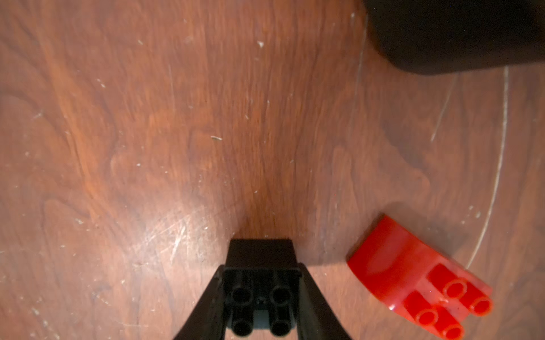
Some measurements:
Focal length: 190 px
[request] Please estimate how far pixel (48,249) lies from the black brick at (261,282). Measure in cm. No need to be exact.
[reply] Around 11 centimetres, point to point.
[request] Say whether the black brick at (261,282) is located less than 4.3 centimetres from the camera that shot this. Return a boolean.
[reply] False
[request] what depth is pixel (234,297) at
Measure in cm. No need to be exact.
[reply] That's 8 centimetres.
